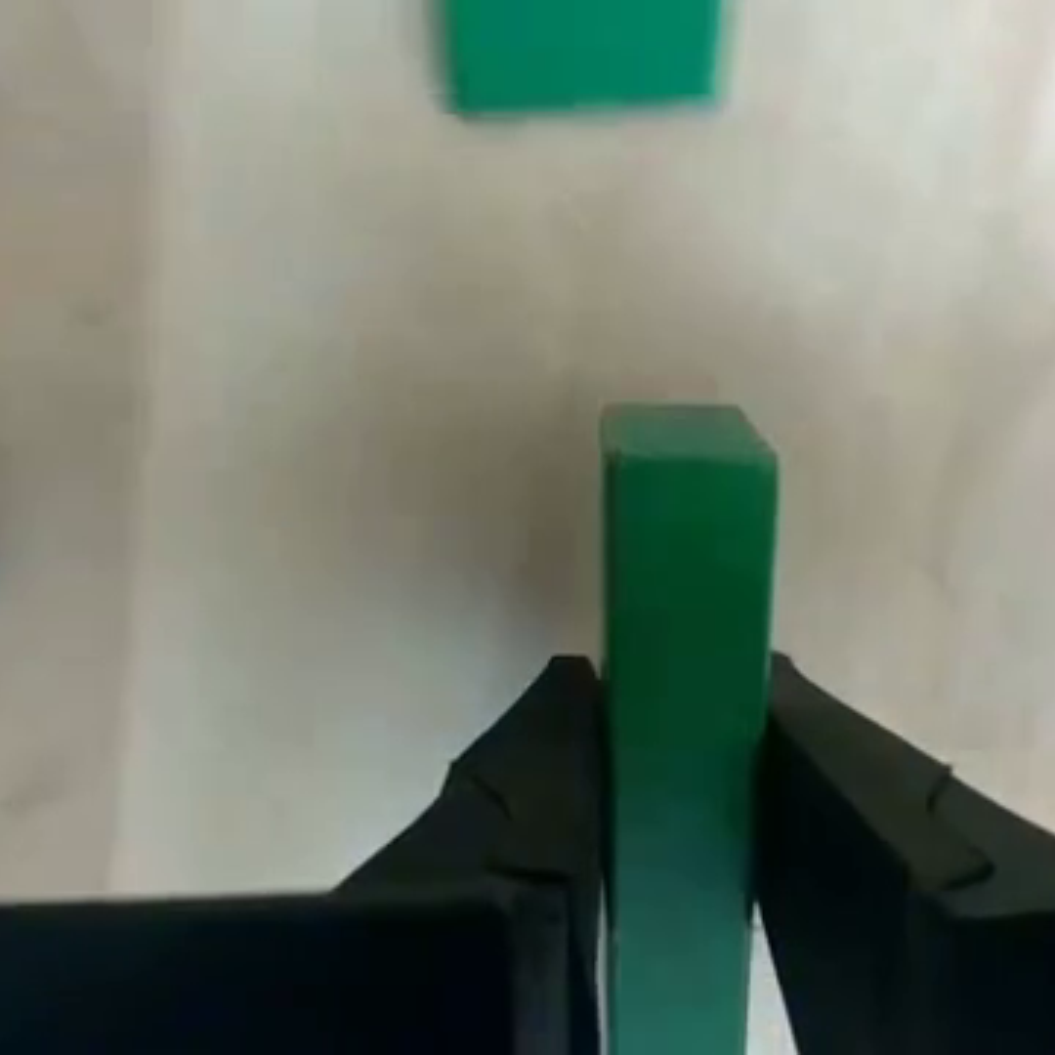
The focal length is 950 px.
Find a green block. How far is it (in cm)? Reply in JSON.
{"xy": [687, 455], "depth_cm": 7.9}
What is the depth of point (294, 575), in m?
0.116
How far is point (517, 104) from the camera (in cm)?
10.0
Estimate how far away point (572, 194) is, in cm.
10.5
